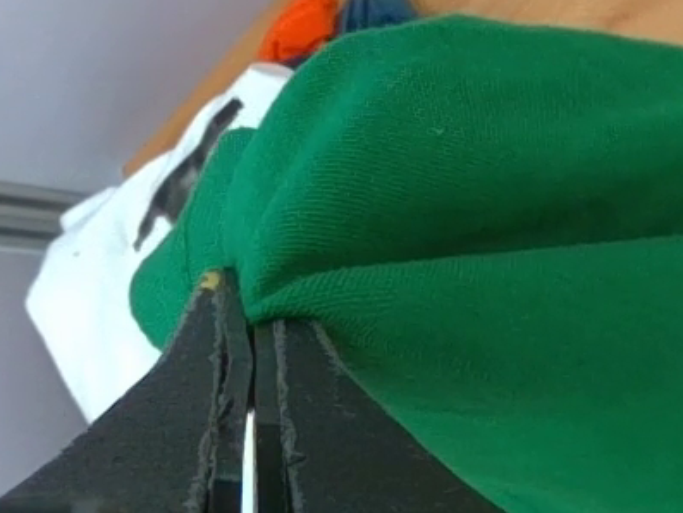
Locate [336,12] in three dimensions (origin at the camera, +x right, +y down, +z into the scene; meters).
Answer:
(-0.003, -0.131, 0.593)

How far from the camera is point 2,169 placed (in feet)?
2.301

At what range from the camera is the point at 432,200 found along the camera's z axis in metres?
0.154

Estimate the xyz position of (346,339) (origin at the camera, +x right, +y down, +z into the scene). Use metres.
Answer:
(0.000, 0.010, 0.135)

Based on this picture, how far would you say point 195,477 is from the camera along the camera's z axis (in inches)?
3.22

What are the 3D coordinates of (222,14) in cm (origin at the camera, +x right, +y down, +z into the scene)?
(-7.3, -14.8, 67.2)

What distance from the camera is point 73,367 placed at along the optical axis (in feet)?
1.935

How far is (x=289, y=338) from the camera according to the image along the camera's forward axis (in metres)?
0.118

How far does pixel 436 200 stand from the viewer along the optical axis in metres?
0.155

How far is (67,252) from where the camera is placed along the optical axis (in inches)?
23.66

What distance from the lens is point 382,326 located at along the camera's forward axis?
139 mm

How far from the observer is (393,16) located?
0.585 meters
